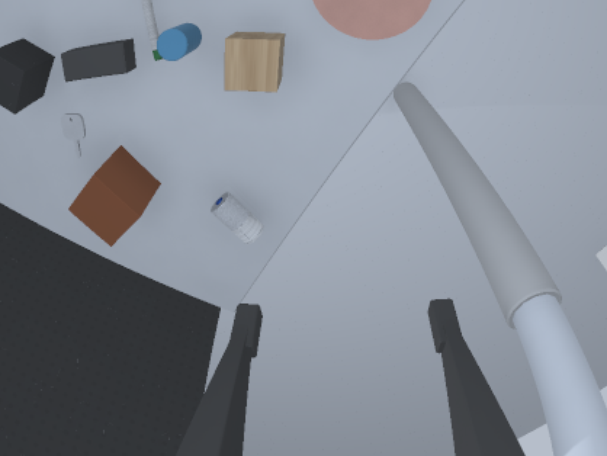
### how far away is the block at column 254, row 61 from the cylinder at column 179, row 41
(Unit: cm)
5.9 cm.

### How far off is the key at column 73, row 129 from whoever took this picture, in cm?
31.0 cm.

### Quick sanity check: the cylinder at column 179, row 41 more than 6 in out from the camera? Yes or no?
Yes.

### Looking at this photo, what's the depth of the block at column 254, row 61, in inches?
9.5 in.

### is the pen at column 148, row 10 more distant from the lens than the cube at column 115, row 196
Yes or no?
No.

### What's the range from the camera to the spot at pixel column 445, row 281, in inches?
69.1 in.

